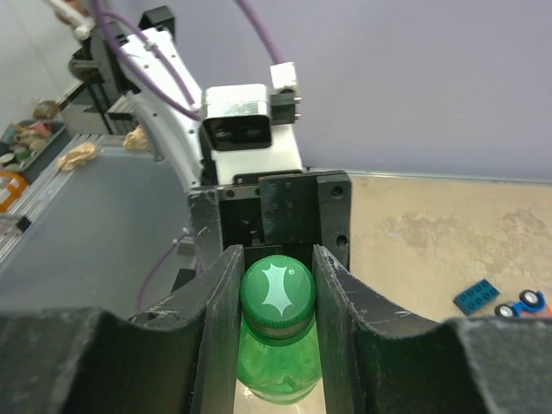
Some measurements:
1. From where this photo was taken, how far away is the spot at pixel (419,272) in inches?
Roughly 23.2 in.
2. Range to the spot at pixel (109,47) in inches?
Roughly 15.1 in.
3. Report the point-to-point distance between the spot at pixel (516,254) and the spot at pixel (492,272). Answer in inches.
Roughly 2.5 in.
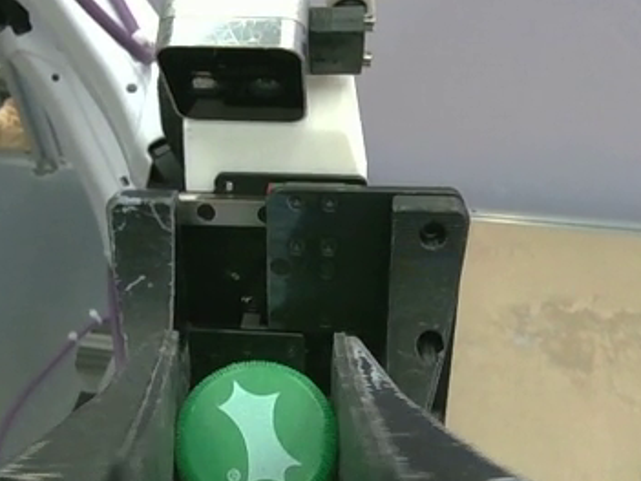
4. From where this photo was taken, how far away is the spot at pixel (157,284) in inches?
Roughly 8.5 in.
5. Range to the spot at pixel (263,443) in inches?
Roughly 4.1 in.
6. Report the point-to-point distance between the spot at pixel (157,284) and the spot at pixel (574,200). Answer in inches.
Roughly 27.3 in.
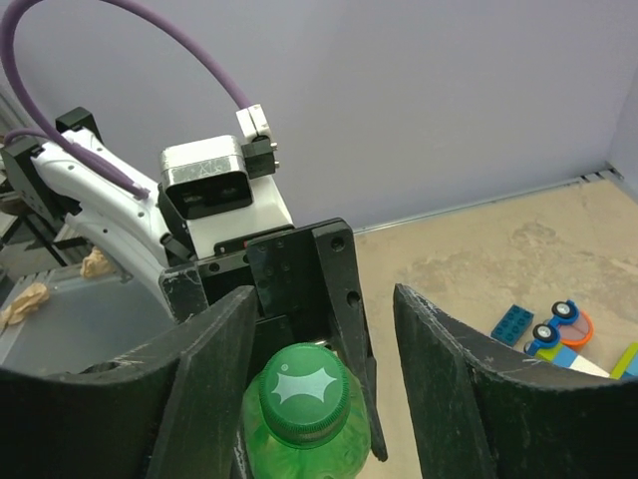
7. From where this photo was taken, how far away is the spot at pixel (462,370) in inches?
Roughly 2.7 in.
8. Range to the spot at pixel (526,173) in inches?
Roughly 32.0 in.
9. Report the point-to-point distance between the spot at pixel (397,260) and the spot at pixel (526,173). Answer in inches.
Roughly 13.8 in.
